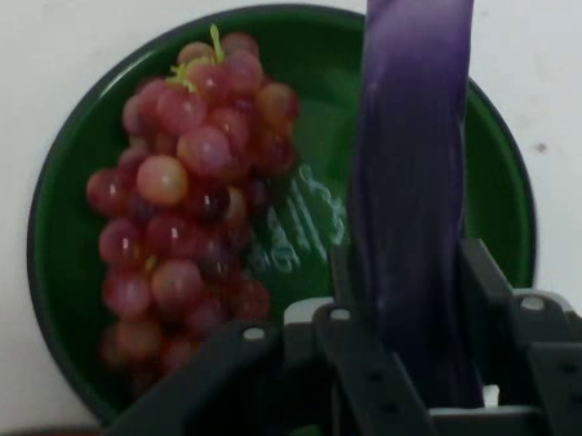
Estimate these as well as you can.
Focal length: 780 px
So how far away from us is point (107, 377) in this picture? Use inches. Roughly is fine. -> 13 in
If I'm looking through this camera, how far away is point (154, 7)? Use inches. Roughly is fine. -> 16 in
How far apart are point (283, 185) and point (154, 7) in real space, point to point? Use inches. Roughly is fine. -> 5 in
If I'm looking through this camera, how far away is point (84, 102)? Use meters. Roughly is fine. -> 0.35 m
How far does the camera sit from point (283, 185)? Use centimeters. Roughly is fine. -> 37 cm
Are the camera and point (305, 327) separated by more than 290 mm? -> no
